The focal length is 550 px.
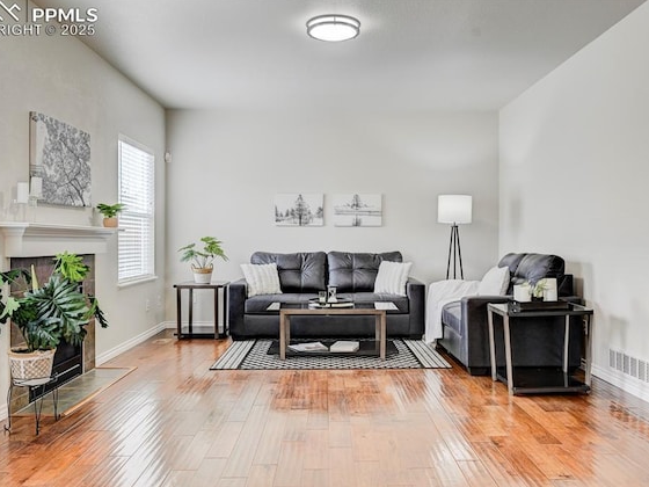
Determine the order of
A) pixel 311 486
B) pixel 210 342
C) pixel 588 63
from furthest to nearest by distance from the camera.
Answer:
pixel 210 342 → pixel 588 63 → pixel 311 486

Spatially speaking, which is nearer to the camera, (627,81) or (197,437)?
(197,437)

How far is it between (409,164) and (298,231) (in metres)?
1.62

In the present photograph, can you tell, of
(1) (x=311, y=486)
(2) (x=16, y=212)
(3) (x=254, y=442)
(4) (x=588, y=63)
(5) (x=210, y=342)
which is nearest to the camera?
(1) (x=311, y=486)

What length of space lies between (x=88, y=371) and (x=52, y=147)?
5.88 ft

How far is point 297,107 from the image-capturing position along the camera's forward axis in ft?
21.5

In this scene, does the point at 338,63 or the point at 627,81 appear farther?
the point at 338,63

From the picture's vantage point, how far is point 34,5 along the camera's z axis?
3698 mm

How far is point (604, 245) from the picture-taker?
13.9ft

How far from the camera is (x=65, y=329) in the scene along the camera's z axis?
3.16 meters

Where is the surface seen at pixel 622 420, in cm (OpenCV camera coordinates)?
(179, 106, 331)

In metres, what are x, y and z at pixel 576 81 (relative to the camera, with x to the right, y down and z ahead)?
(2.17, -1.39, 4.74)

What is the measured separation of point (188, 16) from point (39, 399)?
278 centimetres

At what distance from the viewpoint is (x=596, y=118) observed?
439 centimetres

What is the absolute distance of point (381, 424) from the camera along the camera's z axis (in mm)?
3224

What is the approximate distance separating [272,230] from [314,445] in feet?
13.7

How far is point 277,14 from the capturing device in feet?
12.6

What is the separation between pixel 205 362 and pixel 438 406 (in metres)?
2.23

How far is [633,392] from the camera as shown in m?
3.86

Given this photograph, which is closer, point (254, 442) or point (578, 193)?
point (254, 442)

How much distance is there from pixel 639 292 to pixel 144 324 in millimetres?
4667

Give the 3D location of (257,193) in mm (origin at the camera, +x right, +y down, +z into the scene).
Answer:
(-826, -625, 6821)

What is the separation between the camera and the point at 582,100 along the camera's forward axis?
4647 mm
